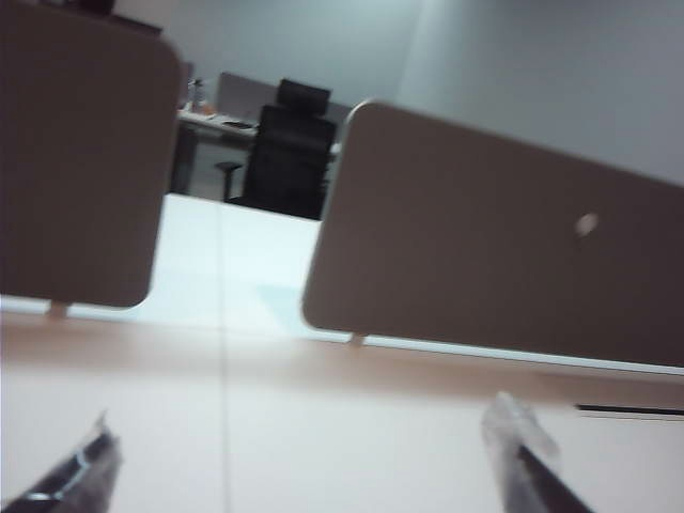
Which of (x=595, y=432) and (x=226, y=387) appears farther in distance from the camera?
(x=595, y=432)

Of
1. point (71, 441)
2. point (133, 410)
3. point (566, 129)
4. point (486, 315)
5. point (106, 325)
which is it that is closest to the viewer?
point (71, 441)

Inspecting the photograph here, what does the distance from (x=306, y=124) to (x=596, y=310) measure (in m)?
2.316

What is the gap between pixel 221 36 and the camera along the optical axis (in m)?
3.740

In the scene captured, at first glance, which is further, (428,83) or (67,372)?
(428,83)

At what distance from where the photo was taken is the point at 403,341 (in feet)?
2.586

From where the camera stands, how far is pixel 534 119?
7.411ft

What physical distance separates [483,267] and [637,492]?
33.3 centimetres

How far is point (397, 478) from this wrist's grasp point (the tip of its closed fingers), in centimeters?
43.9

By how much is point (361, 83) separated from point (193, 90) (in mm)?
1329

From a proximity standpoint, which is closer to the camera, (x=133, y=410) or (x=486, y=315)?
(x=133, y=410)

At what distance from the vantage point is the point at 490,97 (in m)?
2.673

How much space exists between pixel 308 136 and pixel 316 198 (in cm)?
36.6

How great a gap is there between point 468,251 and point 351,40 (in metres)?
3.631

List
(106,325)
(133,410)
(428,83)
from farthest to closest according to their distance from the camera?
(428,83), (106,325), (133,410)

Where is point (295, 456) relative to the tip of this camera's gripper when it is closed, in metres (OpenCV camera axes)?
(-0.046, 0.158, 0.385)

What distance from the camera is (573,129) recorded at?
1.997 metres

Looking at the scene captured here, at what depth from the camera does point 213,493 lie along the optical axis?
1.366 feet

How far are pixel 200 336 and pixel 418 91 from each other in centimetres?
335.3

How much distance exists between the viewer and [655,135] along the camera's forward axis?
162.0cm

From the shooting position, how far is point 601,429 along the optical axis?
68.5 cm

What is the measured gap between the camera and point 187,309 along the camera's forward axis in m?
0.710

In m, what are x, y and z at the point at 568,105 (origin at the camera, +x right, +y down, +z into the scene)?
(0.917, -0.646, 2.063)

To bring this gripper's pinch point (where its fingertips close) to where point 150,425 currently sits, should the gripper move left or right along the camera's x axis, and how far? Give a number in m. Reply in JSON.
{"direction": "left", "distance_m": 0.185}

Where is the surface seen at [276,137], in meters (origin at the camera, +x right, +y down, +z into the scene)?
(-0.439, -0.707, 2.847)

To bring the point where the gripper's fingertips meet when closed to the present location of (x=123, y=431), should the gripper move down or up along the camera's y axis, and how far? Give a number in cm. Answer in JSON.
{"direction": "down", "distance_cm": 12.4}

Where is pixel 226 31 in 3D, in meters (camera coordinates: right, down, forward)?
(-0.958, -1.735, 3.736)
